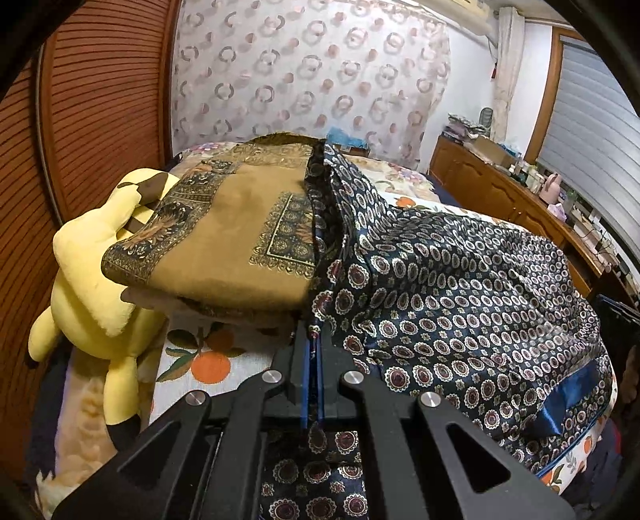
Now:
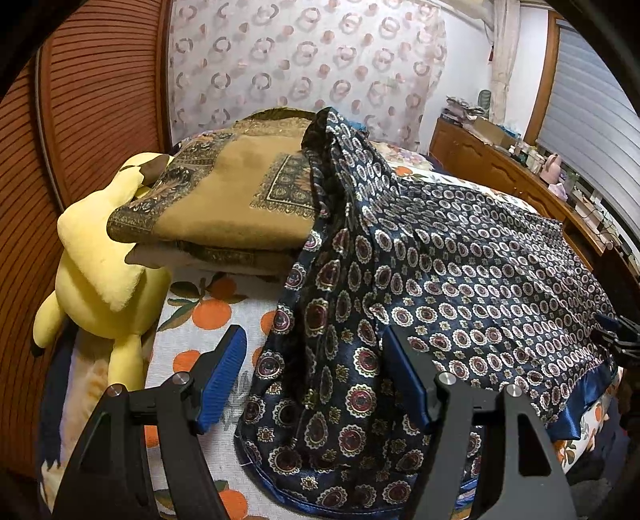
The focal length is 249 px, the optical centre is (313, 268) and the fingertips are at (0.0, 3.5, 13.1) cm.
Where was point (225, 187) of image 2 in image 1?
[223, 233]
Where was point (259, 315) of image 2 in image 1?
[258, 370]
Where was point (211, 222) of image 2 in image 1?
[208, 280]
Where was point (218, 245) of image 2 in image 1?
[214, 303]
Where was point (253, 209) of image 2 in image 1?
[252, 265]
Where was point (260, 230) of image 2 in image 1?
[258, 293]
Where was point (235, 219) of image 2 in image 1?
[232, 278]
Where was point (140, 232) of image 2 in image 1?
[135, 280]
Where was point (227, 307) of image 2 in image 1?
[226, 360]
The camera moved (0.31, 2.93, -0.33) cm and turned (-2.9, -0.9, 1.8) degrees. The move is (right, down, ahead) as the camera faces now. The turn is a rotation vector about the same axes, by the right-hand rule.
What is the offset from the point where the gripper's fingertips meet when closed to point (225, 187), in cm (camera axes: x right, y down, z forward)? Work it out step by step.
Same point in image 1: (223, 233)
Lens distortion: too large to triangulate
Depth: about 16.9 cm
Right of the camera: about -6.5 cm
Down from the camera: about -6.0 cm
From the fingertips = (right, down, depth) - fingertips = (-6.5, -6.0, 16.9) - (0.0, 3.5, 13.1) = (-6.5, -9.5, 3.8) cm
Between the fingers? no
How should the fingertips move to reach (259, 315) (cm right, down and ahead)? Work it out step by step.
Same point in image 1: (258, 370)
Lens distortion: too large to triangulate
Depth: about 15.2 cm
Right of the camera: about -3.4 cm
Down from the camera: about 3.0 cm
From the fingertips = (right, down, depth) - fingertips = (-3.4, 3.0, 15.2) - (0.0, 3.5, 13.1) = (-3.4, -0.5, 2.1) cm
Between the fingers? no
